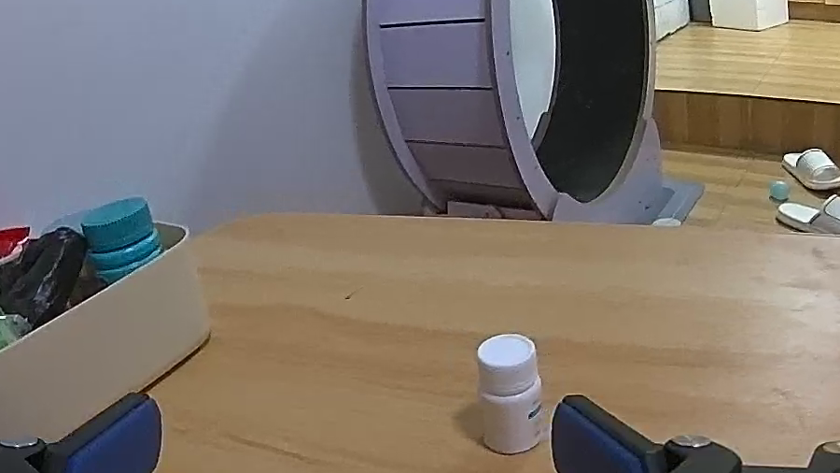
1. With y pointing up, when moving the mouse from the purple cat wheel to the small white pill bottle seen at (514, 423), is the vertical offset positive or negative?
negative
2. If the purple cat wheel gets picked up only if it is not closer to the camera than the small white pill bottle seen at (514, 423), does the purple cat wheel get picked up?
yes
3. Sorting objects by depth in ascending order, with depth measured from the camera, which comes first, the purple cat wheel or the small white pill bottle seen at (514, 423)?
the small white pill bottle
